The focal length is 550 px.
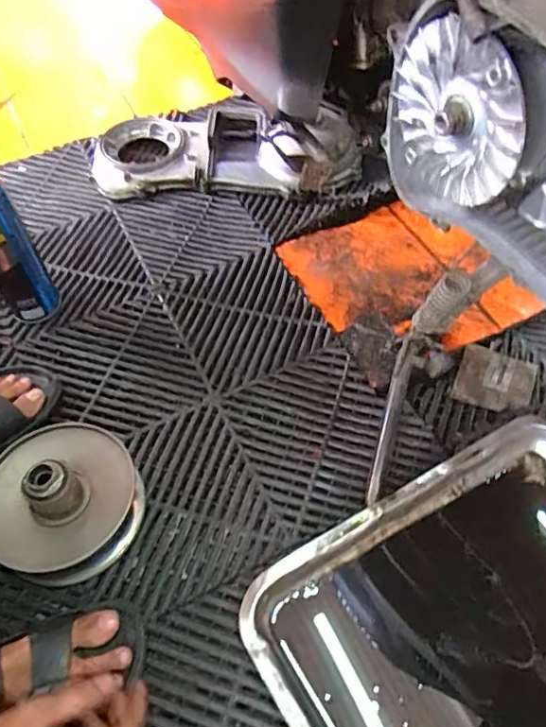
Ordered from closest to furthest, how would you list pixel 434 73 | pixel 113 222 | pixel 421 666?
1. pixel 434 73
2. pixel 113 222
3. pixel 421 666

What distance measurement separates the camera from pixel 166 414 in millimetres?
663

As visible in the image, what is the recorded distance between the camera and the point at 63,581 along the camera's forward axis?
0.545 metres

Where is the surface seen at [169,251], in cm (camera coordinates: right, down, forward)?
(-15.3, -16.5, 82.7)

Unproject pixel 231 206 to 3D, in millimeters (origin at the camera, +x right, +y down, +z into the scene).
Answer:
(-65, -244, 868)

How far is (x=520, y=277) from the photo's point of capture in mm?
443

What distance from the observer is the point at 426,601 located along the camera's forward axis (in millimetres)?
1031

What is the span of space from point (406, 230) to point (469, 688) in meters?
0.884

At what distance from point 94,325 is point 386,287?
0.394 m

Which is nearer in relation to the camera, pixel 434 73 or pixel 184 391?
pixel 434 73

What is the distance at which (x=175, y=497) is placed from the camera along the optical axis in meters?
0.606

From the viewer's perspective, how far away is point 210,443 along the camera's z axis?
64.1 centimetres

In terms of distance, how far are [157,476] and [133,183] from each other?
1.589 feet

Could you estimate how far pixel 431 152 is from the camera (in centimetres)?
47.4

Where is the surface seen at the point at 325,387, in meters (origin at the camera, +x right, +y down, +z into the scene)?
(0.063, 0.029, 0.674)

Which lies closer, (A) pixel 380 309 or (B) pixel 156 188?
(A) pixel 380 309

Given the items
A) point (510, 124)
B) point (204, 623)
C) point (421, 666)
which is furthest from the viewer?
point (421, 666)

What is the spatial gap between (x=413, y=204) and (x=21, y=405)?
480mm

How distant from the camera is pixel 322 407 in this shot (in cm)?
66.2

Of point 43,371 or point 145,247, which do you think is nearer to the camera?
point 43,371

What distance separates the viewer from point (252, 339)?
2.362 feet

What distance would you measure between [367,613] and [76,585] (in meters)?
0.784

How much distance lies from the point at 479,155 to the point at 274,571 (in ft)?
1.292
